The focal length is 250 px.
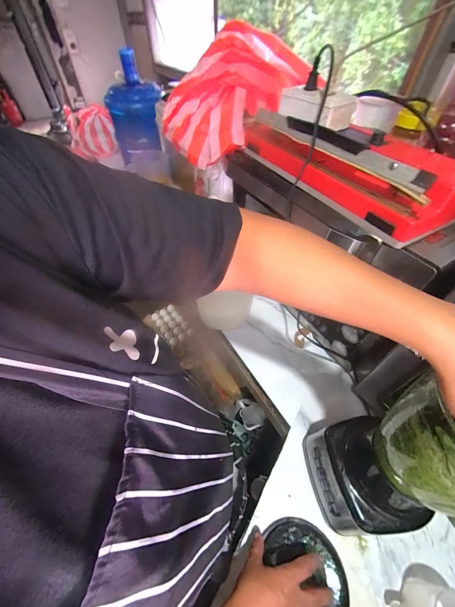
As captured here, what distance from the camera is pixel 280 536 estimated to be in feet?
1.39

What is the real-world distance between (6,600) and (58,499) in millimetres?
38

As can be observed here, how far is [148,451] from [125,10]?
2243mm

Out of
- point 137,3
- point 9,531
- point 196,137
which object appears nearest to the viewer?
point 9,531

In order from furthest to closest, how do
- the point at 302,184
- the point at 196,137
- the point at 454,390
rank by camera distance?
1. the point at 196,137
2. the point at 302,184
3. the point at 454,390

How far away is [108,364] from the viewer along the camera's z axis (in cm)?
17.4

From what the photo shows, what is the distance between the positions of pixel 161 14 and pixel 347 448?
2042 millimetres

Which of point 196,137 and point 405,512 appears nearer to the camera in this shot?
point 405,512

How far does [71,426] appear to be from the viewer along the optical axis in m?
0.15

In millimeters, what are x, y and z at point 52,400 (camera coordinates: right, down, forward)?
(-106, 59, 149)

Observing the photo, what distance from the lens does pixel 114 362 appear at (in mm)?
178

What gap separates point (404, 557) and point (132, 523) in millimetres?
537

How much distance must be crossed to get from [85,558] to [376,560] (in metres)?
0.53

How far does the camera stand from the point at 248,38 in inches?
22.52

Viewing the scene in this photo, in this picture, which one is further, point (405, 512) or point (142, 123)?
point (142, 123)

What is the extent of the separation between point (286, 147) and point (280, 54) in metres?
0.25

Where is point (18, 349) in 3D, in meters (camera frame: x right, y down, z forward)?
(-0.117, 0.026, 0.138)

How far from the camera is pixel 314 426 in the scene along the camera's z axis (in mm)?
546

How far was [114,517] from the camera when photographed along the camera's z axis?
14.3 cm

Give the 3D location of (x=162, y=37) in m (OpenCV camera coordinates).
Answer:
(-0.360, -1.481, 1.373)

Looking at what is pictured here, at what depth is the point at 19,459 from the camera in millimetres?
131

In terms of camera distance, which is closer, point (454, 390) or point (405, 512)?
point (454, 390)

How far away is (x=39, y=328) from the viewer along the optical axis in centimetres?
14.7
